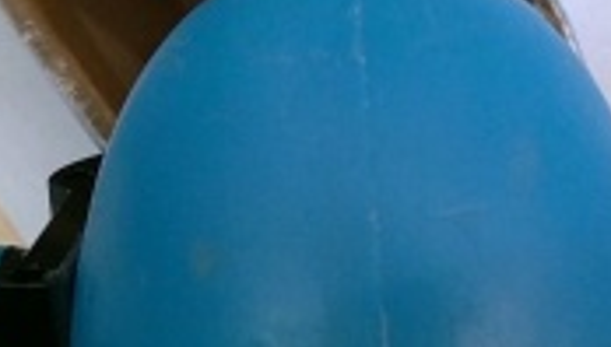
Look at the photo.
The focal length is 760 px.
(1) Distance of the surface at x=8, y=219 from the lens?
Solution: 14.1 inches
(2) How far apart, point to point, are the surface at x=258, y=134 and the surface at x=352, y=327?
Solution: 0.8 inches
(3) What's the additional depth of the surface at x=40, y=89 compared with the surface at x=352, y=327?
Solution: 10.8 inches
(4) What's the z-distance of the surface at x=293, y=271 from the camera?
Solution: 2.6 inches
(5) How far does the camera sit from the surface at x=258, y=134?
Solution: 2.9 inches
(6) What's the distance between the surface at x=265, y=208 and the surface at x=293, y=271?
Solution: 0.3 inches
